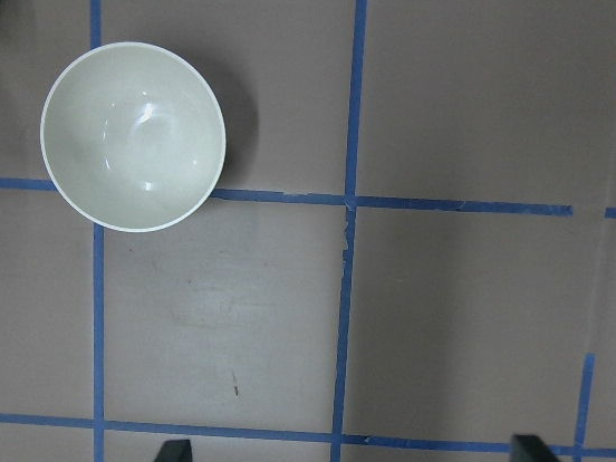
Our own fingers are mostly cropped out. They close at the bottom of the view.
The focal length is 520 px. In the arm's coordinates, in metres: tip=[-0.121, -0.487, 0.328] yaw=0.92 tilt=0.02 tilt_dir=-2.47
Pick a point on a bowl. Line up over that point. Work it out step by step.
Bowl: pixel (132, 131)
Spot straight below the gripper: (330, 283)
Error right in the image ≈ -0.182 m
Error up in the image ≈ 0.148 m
Image right, in the arm's axes = (cos(yaw), sin(yaw)) = (cos(0.92), sin(0.92)) = (0.606, 0.796)
Image up, in the arm's axes = (-sin(yaw), cos(yaw)) = (-0.796, 0.606)
Move = error right × image right + error up × image up = -0.182 × (0.606, 0.796) + 0.148 × (-0.796, 0.606) = (-0.228, -0.055) m
New position = tip + move = (-0.121, -0.487) + (-0.228, -0.055) = (-0.349, -0.542) m
Distance to move = √((-0.228)² + (-0.055)²) = 0.235 m
Lined up to begin with (within 0.02 m)? 0.235 ≥ 0.02, so no
